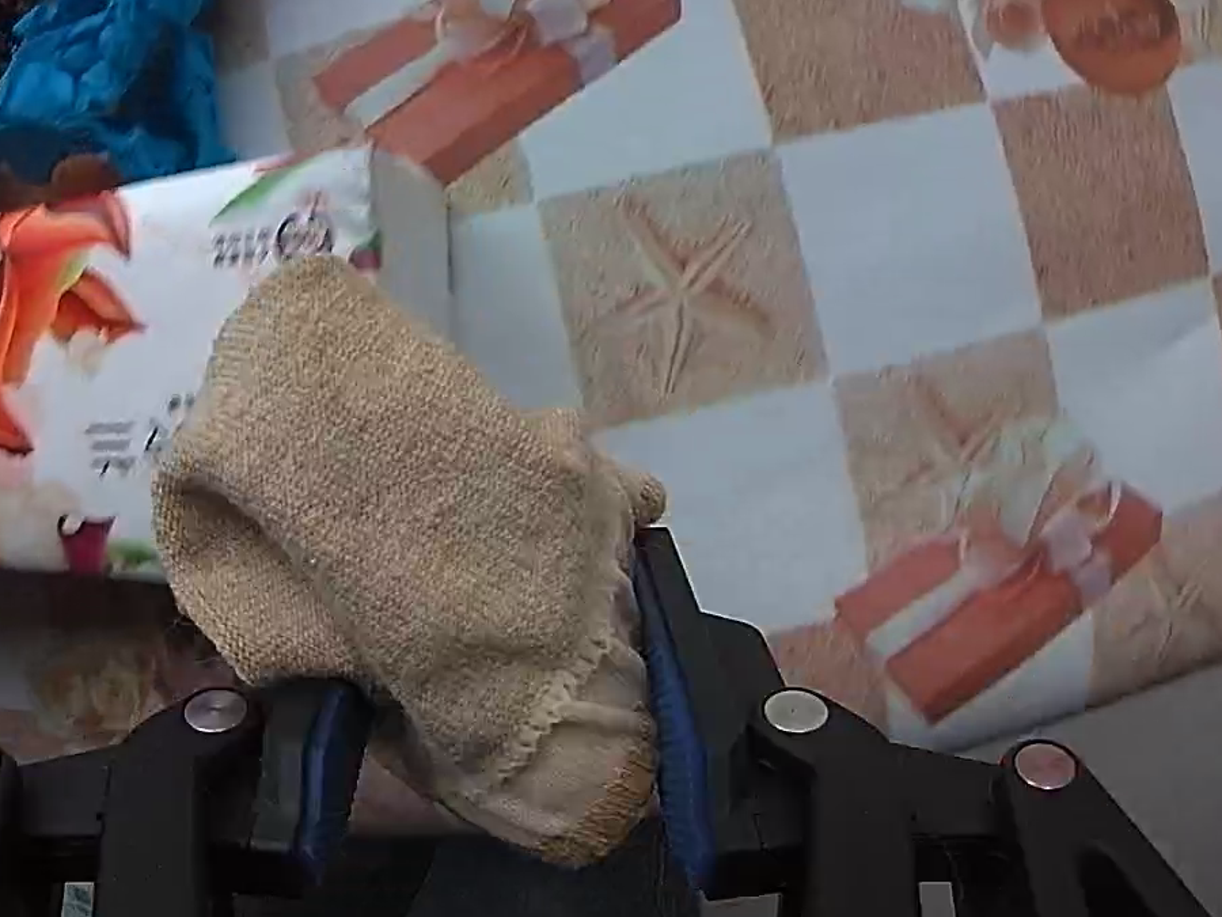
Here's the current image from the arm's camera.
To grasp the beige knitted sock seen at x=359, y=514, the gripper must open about 0.035 metres.
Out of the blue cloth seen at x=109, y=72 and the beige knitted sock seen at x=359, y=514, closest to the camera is the beige knitted sock.
